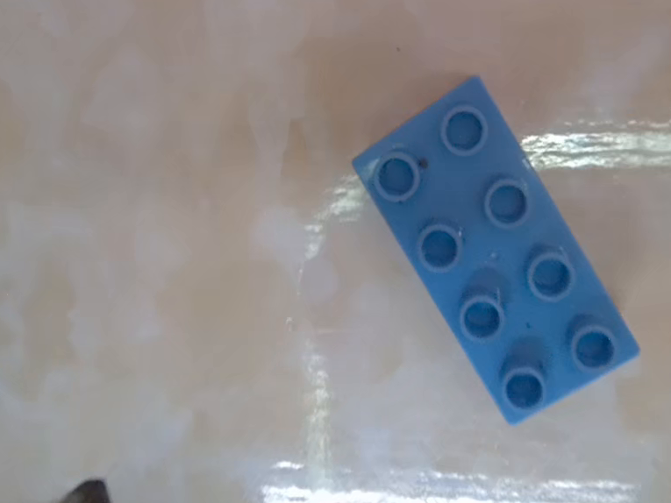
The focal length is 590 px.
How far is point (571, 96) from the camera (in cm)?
13.6
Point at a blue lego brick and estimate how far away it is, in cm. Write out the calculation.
Pixel: (455, 188)
Edges: (428, 291), (559, 214)
Apparent size = √((559 - 428)² + (291 - 214)²) = 152 px
Physical size ≈ 2.9 cm
Depth = focal length × physical size / apparent size = 590 × 2.9 / 152 = 11.3 cm
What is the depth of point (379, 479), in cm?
15.3
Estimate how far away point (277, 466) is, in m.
0.156
